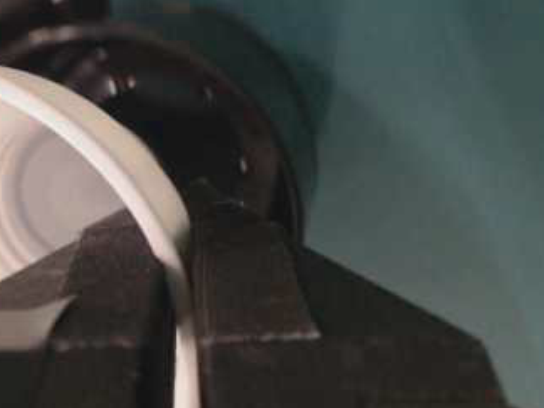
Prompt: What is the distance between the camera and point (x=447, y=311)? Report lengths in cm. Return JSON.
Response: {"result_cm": 27.7}

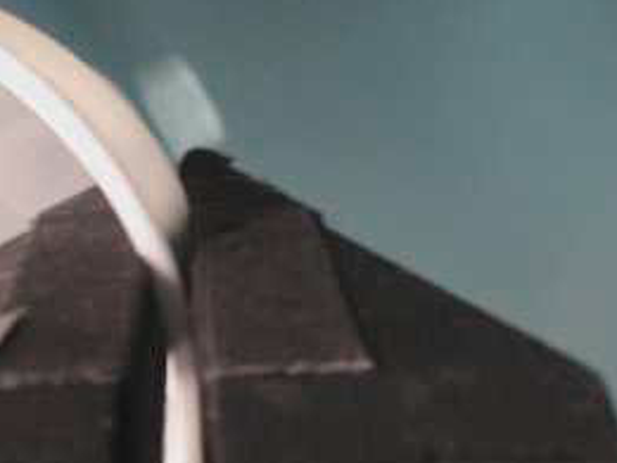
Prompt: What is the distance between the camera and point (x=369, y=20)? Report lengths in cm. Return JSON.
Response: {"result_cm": 30.1}

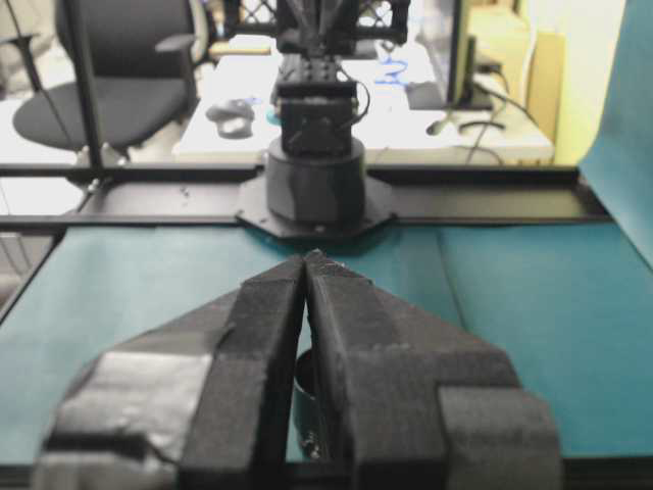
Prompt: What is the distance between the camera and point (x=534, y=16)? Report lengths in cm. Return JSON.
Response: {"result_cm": 202.3}

